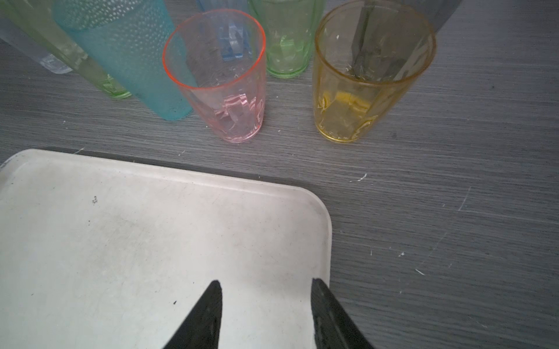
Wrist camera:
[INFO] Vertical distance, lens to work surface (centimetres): 19.5
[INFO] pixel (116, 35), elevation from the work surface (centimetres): 10.7
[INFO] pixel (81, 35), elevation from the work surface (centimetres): 11.2
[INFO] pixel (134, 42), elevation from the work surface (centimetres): 9.8
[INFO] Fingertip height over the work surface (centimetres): 8.8
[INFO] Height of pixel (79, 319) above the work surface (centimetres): 0.0
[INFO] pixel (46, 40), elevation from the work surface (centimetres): 8.7
